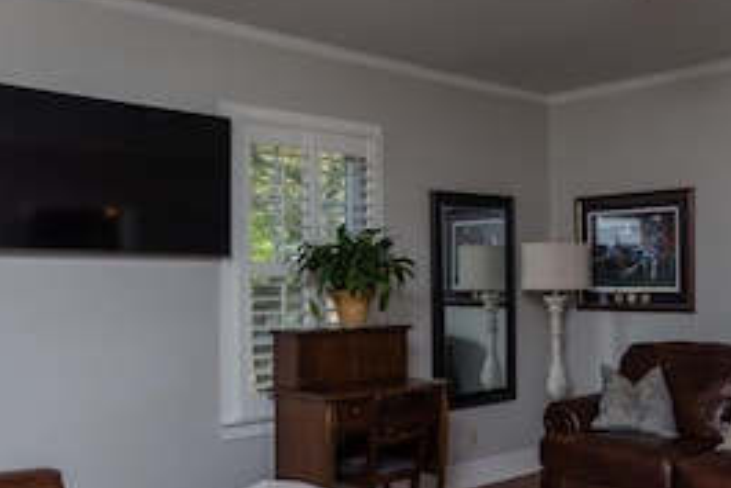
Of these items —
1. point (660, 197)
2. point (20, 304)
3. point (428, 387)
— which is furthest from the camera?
point (660, 197)

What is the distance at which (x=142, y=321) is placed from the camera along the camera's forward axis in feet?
13.7

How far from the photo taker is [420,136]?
5.39 meters

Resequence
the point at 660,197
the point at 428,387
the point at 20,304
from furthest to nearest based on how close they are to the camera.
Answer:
1. the point at 660,197
2. the point at 428,387
3. the point at 20,304

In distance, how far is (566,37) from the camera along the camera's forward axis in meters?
4.69

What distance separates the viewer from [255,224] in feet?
15.1

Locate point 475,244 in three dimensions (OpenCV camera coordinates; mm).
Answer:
(733, 12, 5602)

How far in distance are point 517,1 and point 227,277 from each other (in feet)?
6.42

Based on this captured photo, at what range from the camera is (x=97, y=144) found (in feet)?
13.3

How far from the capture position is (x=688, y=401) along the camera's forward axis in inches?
180

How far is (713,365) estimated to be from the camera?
15.2ft

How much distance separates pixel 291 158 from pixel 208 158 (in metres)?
0.55

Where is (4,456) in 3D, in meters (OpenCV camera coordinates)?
(-1.52, 0.91, 3.71)

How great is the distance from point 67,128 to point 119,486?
1.64 m

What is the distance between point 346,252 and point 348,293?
0.22m

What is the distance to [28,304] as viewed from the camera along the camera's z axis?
3.85 meters

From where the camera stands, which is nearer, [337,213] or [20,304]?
[20,304]

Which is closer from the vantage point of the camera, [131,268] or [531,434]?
[131,268]

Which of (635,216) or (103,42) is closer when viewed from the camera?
(103,42)

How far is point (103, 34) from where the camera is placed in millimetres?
4187

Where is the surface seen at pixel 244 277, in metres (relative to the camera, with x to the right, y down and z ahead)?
(-0.61, 0.18, 4.52)

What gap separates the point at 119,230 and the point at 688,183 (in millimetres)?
3400

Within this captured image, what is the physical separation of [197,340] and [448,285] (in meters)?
1.75
